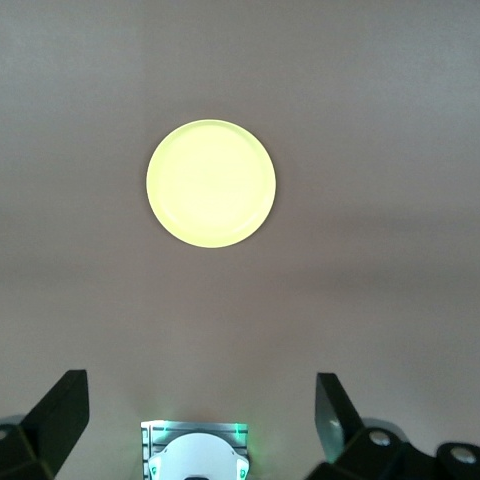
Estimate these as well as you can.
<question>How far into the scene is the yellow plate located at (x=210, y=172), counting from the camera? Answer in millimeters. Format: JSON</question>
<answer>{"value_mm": 561}</answer>
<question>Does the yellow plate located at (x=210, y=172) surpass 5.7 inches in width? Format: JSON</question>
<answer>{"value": true}</answer>
